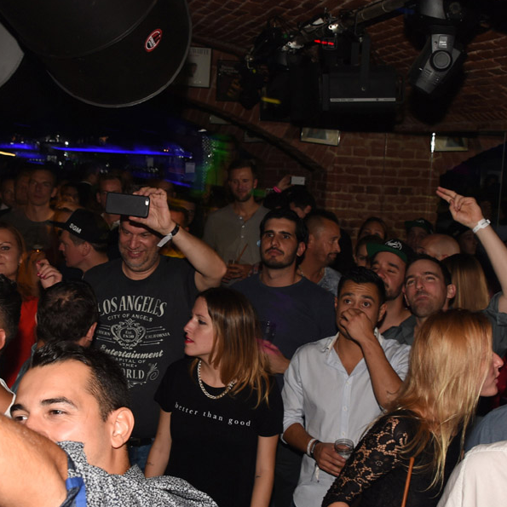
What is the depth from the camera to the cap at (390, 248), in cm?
333.0
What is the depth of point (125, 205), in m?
2.73
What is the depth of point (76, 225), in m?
3.53
